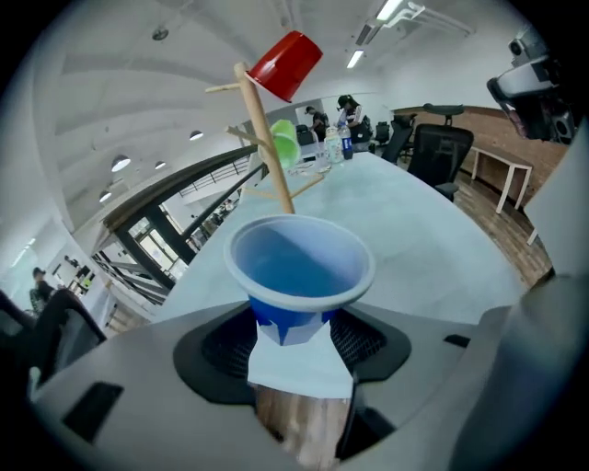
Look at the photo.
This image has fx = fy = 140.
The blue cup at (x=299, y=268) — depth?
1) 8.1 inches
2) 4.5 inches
2) 4.5 inches
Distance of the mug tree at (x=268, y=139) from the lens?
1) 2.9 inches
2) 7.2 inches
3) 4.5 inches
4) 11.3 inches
2) 7.2 inches
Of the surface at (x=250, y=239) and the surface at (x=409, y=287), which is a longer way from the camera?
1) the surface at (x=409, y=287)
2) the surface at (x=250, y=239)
1) the surface at (x=409, y=287)
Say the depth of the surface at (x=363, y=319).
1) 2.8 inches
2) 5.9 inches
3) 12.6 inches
1) 2.8 inches
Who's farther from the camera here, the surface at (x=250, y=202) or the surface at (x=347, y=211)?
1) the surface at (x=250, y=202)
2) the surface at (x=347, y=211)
1) the surface at (x=250, y=202)
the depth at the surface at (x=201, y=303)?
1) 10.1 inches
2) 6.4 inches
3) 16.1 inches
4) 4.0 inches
1) 10.1 inches
